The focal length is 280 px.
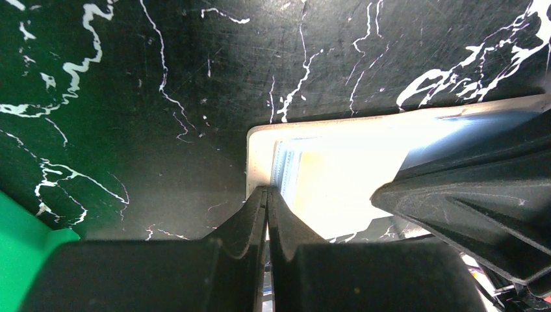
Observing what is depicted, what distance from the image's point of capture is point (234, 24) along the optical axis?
78 millimetres

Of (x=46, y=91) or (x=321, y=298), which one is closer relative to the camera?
(x=321, y=298)

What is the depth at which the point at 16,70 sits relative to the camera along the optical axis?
73 millimetres

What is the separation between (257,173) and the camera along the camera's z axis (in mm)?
132

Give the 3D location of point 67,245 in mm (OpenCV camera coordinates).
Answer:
(-24, 10, 33)

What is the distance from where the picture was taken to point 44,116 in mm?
86

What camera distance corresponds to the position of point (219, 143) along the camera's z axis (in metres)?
0.115

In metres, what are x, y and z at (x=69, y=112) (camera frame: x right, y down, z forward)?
(-0.063, -0.015, 0.087)

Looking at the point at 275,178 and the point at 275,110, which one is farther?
the point at 275,178

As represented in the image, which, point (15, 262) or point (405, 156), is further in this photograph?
point (405, 156)

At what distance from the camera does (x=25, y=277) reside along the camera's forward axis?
10.6 centimetres

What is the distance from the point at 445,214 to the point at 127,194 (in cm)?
15.6

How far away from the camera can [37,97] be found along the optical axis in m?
0.080

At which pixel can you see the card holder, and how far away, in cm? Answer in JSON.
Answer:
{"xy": [256, 156], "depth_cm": 12.2}

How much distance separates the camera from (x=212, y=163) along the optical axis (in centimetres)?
12.4

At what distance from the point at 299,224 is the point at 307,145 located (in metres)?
0.040

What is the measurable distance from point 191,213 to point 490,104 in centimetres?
16.1
